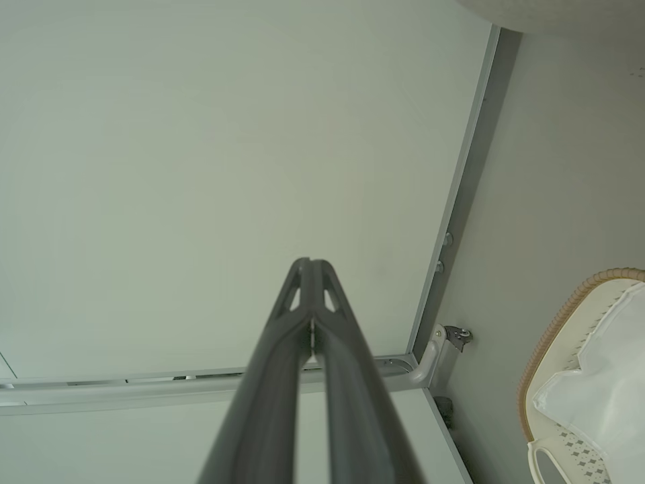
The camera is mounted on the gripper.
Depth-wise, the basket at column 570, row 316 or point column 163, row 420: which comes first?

I'd say the basket at column 570, row 316.

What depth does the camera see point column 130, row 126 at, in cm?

Roughly 58.7cm.

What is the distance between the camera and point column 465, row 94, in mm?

661mm.

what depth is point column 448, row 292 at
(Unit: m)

Point column 448, row 292 sits about 0.934m away.

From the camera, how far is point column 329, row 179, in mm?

The camera is 712mm from point column 329, row 179.

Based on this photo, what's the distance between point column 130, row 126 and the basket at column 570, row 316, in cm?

Roughly 74.2cm in a straight line.

